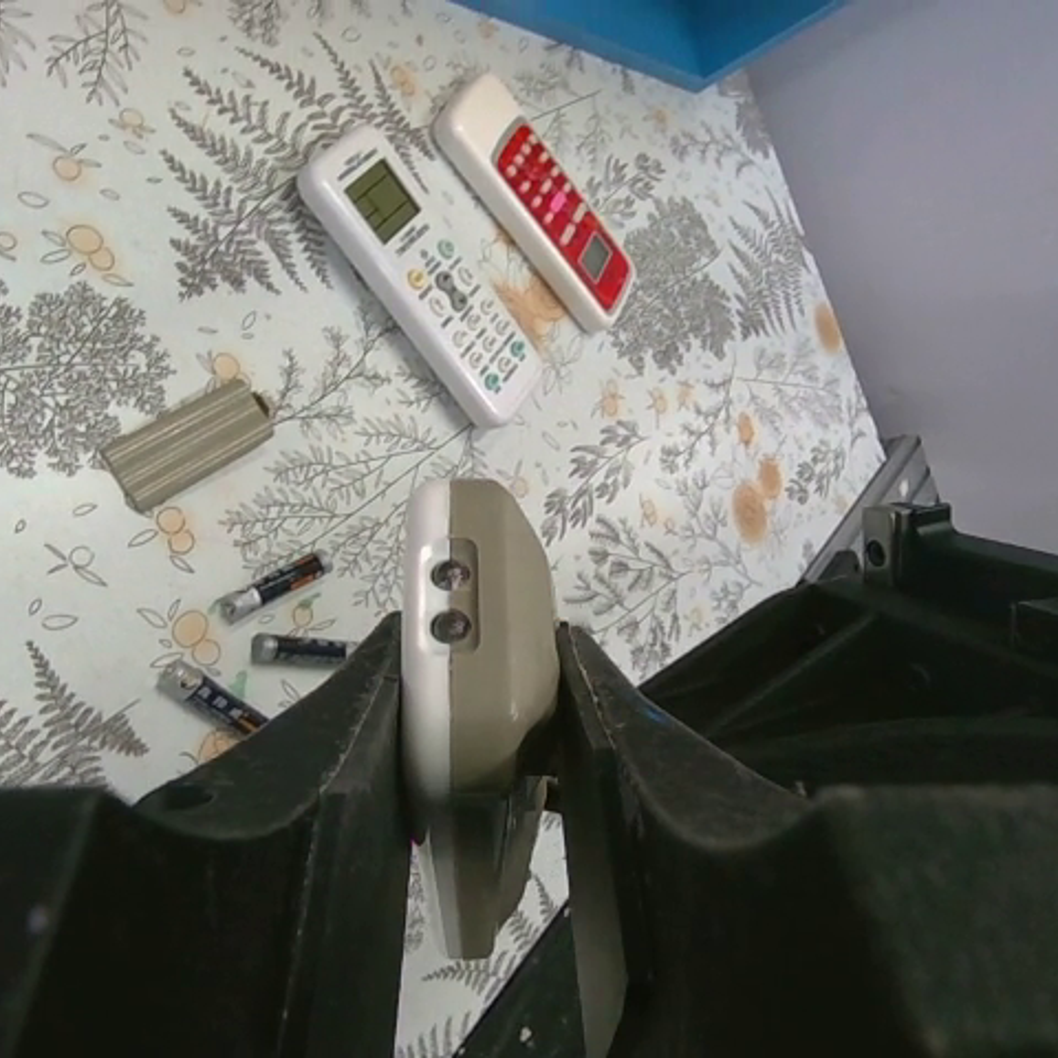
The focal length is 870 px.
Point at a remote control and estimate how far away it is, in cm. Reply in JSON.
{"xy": [391, 232], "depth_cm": 34.6}
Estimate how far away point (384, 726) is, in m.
0.101
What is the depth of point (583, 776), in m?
0.104
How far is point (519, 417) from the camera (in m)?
0.413
